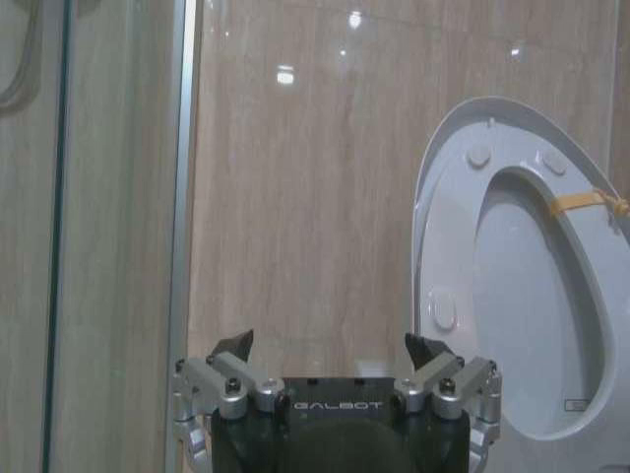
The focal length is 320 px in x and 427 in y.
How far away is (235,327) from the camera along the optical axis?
0.692 metres

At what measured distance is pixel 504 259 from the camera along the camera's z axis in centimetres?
52.6

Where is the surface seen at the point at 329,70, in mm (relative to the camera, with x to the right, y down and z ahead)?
(32, -301, 756)

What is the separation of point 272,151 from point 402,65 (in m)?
0.357

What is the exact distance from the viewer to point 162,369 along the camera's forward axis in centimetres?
62.5

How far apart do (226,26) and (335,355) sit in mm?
612

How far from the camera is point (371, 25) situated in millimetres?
772

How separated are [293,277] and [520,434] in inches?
18.10

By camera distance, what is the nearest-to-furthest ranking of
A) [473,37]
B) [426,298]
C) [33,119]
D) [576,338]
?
[426,298]
[576,338]
[33,119]
[473,37]

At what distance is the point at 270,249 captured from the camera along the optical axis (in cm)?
71.4

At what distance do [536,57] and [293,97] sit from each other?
641 mm

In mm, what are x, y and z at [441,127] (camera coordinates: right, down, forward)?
(209, -141, 531)

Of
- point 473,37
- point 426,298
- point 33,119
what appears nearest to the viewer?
point 426,298

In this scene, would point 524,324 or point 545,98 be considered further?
point 545,98

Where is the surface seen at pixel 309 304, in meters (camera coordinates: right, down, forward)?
(-0.014, 0.108, 0.718)

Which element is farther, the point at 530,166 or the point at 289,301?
the point at 289,301

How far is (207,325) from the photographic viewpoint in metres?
0.681

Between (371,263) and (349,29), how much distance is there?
423 mm

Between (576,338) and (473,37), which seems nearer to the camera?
(576,338)

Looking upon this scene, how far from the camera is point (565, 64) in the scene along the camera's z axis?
32.69 inches

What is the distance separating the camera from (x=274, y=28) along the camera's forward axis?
74.4cm

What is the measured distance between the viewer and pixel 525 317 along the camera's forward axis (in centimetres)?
51.4

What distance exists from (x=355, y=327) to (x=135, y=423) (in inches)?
18.17
